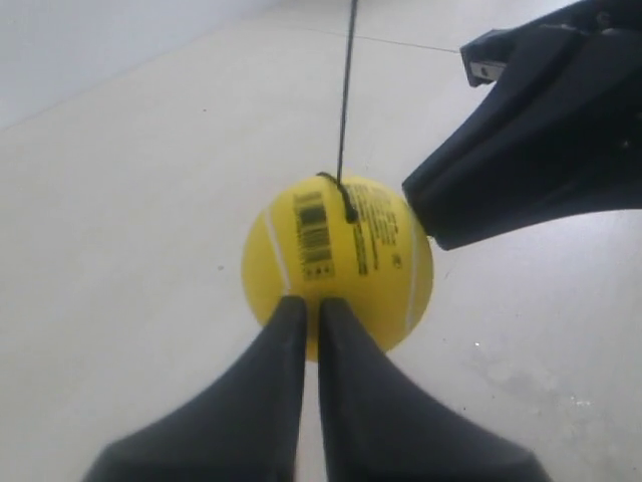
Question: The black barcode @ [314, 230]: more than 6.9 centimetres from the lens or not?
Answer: Yes

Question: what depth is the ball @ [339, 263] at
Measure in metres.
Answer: I'd estimate 0.129 metres.

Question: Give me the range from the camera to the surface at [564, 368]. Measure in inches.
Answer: Somewhere near 11.5 inches.

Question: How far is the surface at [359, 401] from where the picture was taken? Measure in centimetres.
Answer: I'd say 7.2 centimetres.

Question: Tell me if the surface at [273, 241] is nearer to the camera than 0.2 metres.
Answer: Yes

